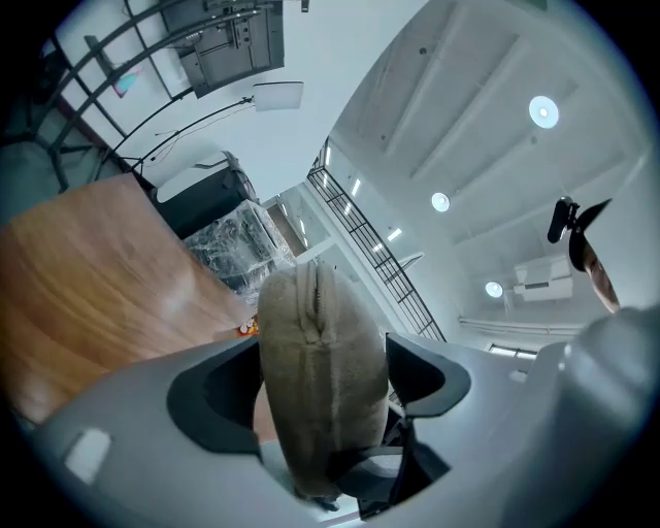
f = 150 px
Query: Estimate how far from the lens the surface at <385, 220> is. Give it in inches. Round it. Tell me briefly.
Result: From where the picture was taken, the surface at <385, 220> is about 219 in away.
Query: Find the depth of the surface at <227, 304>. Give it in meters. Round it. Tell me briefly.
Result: The distance between the lens and the surface at <227, 304> is 0.53 m.
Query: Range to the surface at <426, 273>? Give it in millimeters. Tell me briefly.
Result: The surface at <426, 273> has a depth from the camera of 4776 mm.
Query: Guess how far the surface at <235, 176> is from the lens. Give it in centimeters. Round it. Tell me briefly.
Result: The distance from the camera to the surface at <235, 176> is 106 cm.
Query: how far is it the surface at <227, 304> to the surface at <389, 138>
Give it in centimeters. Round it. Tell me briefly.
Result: distance from the surface at <227, 304> to the surface at <389, 138> is roughly 619 cm
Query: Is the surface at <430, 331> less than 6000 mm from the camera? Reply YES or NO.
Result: YES.
